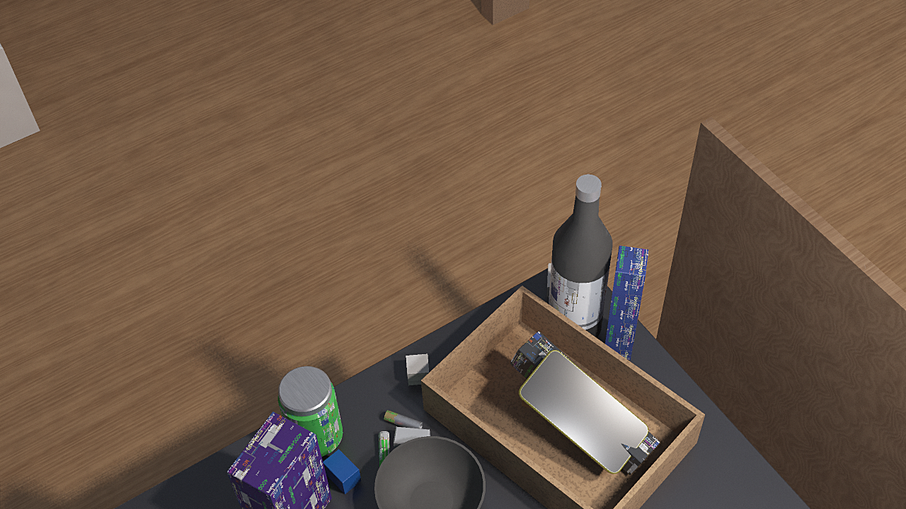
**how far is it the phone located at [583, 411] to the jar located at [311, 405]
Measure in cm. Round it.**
34 centimeters

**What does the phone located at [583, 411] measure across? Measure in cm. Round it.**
8 centimeters

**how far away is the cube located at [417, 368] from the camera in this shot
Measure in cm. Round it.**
156 centimeters

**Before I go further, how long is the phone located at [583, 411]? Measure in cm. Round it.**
14 centimeters

